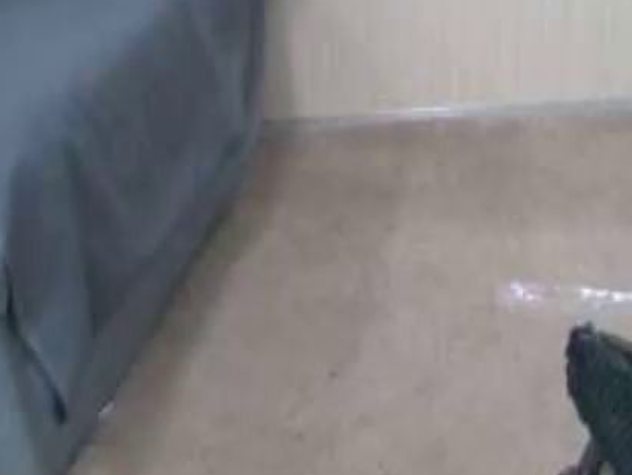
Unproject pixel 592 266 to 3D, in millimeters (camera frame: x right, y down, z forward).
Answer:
(321, 29, 962)

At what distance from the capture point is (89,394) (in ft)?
2.53

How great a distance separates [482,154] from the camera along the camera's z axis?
1228 mm

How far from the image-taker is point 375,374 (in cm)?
84.9

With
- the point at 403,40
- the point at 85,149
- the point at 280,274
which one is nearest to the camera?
the point at 85,149

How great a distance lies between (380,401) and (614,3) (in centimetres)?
69.5

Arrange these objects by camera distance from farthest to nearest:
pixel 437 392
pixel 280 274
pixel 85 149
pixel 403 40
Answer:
1. pixel 403 40
2. pixel 280 274
3. pixel 437 392
4. pixel 85 149

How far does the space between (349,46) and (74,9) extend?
0.57 m

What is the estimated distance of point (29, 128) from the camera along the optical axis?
24.36 inches

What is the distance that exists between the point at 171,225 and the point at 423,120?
2.002 feet

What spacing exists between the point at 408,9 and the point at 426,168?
0.22 metres

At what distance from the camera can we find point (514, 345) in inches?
33.97

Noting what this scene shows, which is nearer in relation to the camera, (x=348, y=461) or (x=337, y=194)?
(x=348, y=461)

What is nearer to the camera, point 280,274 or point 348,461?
point 348,461

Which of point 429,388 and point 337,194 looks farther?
point 337,194

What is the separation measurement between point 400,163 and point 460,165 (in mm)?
91

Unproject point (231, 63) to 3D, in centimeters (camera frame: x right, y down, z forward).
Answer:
(-11.7, -17.4, 103.6)

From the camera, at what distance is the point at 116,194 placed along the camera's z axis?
0.72m

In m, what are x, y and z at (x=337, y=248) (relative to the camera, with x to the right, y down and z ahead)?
(0.026, 0.013, 1.061)

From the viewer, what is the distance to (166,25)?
33.81 inches

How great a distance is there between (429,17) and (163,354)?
65.0 cm

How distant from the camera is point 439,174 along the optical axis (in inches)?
47.19

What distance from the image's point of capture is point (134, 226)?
76.4 cm
